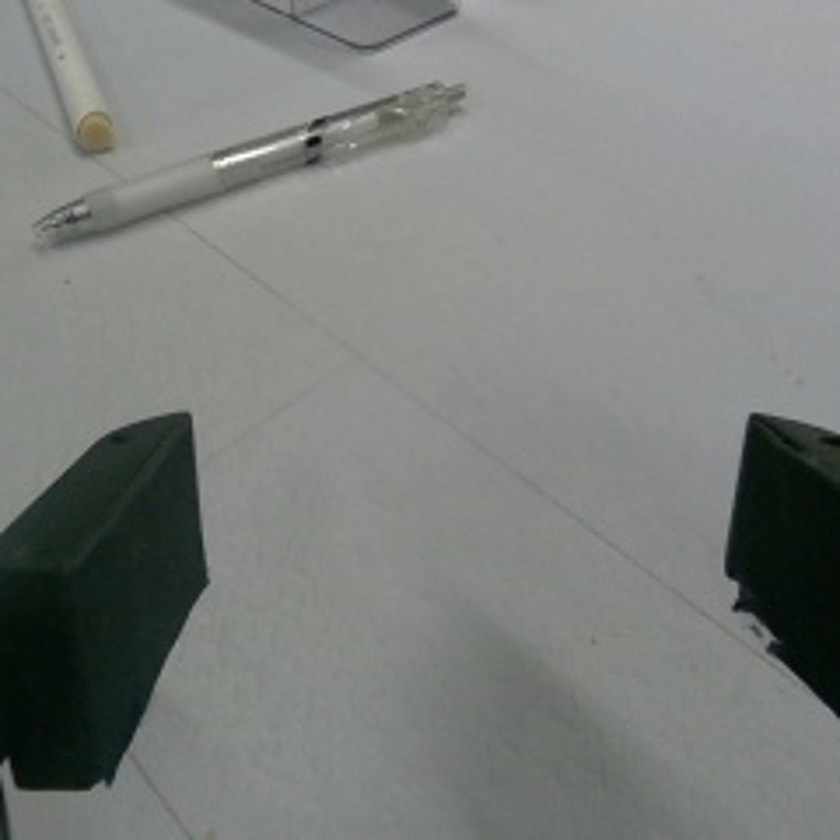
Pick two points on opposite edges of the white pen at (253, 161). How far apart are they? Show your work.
Real span ≈ 14.4 cm
Edge pixels: (38, 228), (459, 99)
Apparent span = √((459 − 38)² + (228 − 99)²) = 440 px
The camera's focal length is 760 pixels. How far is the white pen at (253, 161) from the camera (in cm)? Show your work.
Depth = focal length × real span / apparent span = 760 × 14.4 / 440 = 24.9 cm
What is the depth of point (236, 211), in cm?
22.8
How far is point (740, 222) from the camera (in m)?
0.23
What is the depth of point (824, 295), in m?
0.21
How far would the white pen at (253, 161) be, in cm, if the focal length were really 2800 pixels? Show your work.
Depth = focal length × real span / apparent span = 2800 × 14.4 / 440 = 91.6 cm
